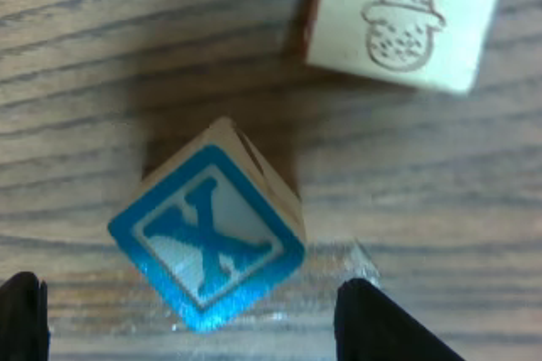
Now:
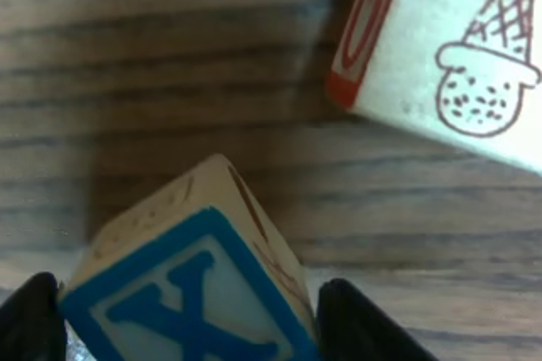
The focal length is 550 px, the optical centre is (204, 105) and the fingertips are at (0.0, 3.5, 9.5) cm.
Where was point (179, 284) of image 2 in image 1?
[194, 204]
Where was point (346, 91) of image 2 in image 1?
[304, 50]
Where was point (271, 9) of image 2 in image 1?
out of view
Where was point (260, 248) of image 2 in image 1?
[254, 175]
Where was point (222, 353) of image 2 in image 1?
[230, 253]
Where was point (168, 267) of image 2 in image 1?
[184, 192]
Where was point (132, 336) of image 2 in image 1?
[164, 246]
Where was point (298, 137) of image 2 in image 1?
[287, 97]
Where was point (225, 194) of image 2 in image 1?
[224, 136]
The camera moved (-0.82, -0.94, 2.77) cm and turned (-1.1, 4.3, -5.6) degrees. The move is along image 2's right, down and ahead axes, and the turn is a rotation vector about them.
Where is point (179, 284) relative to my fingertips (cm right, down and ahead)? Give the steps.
In image 1: (194, 204)
Lens distortion: small
With the camera's turn undone = (194, 204) rotated by (1.1, -4.3, 5.6) degrees = (144, 190)
Shift in y = 190 - 284 = -94 px
Pixels from centre = 190 - 105 = 85 px
Depth = (focal length * move down - pixels from centre * move ahead) / shift = (550 * (-0.94) - 85 * 2.77) / (-94) = (-517 - 235.45) / (-94) = -752.45 / (-94) = 8.0 cm
Right of the camera = (x - centre x) * depth / focal length = (179 - 204) * 8.0 / 550 = -0.4 cm
Down from the camera = (y - centre y) * depth / focal length = (284 - 105) * 8.0 / 550 = 2.6 cm
From the fingertips = (right, down, depth) - fingertips = (-0.4, 2.6, 8.0) - (0.0, 3.5, 9.5) = (-0.4, -0.9, -1.5) cm
Would closing now pinch that exact spot? maybe
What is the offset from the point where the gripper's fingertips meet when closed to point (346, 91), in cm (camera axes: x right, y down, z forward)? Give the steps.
In image 1: (304, 50)
Lens distortion: small
With the camera's turn undone = (304, 50) rotated by (1.1, -4.3, 5.6) degrees = (267, 48)
Shift in x = 267 - 346 = -79 px
Pixels from centre = 267 - 204 = 63 px
Depth = (focal length * move right - pixels from centre * move ahead) / shift = (550 * (-0.82) - 63 * 2.77) / (-79) = (-451 - 174.51) / (-79) = -625.51 / (-79) = 7.9 cm
Right of the camera = (x - centre x) * depth / focal length = (346 - 204) * 7.9 / 550 = 2.0 cm
Down from the camera = (y - centre y) * depth / focal length = (91 - 105) * 7.9 / 550 = -0.2 cm
From the fingertips = (right, down, depth) - fingertips = (2.0, -0.2, 7.9) - (0.0, 3.5, 9.5) = (2.0, -3.7, -1.6) cm
Would closing now pinch that exact spot? no
